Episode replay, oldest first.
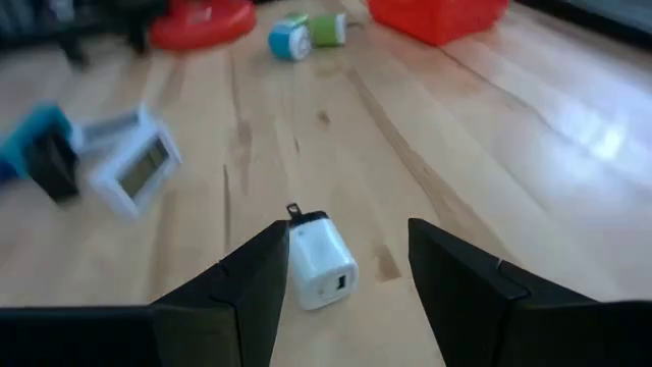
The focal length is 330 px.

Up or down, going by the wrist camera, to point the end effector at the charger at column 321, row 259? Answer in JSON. {"estimate": "down"}
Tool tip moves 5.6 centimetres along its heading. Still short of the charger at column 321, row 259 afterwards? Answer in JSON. {"estimate": false}
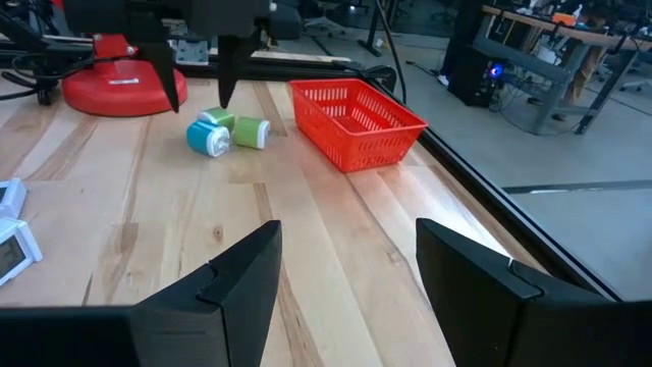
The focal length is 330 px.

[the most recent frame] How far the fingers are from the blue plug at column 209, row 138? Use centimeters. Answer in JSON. {"estimate_cm": 27.8}
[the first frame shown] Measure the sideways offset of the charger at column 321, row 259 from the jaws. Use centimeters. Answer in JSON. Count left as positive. {"left_cm": 1.2}
